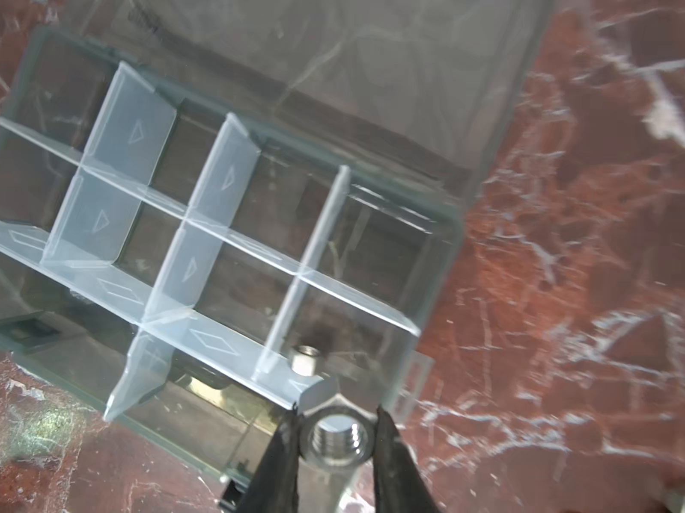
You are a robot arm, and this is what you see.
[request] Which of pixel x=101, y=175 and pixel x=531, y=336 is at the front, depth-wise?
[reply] Pixel x=101, y=175.
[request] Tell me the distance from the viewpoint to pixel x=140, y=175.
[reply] Roughly 8.3 inches.
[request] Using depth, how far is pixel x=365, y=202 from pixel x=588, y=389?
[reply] Roughly 7.9 inches.
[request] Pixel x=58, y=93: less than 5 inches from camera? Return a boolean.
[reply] False
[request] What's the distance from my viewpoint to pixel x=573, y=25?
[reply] Roughly 8.3 inches.
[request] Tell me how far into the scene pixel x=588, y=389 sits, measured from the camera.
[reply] Roughly 8.2 inches.
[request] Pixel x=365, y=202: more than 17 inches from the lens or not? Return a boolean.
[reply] False
